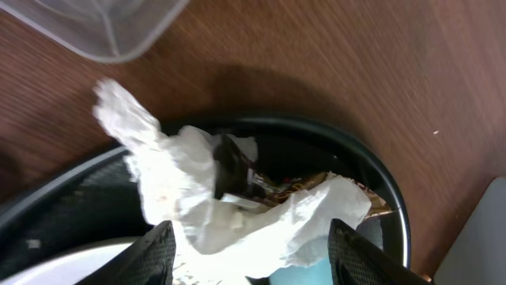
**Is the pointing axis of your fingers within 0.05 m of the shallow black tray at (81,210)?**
no

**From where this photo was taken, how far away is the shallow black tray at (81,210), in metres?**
0.133

